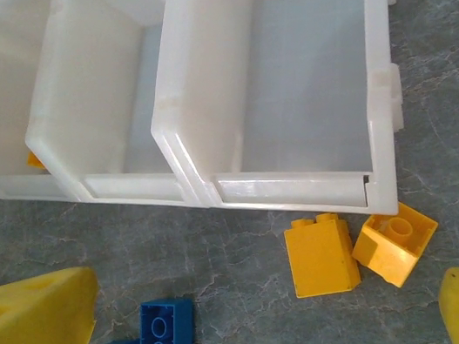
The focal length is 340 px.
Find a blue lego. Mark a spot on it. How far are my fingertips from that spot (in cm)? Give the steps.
Where the fingertips would meet: pixel (269, 284), depth ≈ 9.3 cm
Blue lego: pixel (166, 320), depth ≈ 23.6 cm
Forward = object depth − fingertip depth = 23.6 − 9.3 = 14.3 cm
Right of the fingertips ≈ -7.1 cm
Down from the fingertips ≈ 7.9 cm
Straight-line distance = √(forward² + right² + down²) = √(14.3² + (-7.1)² + 7.9²) = 17.8 cm
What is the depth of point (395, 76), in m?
0.149
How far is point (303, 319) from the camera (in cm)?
21.8
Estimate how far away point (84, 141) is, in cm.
26.9
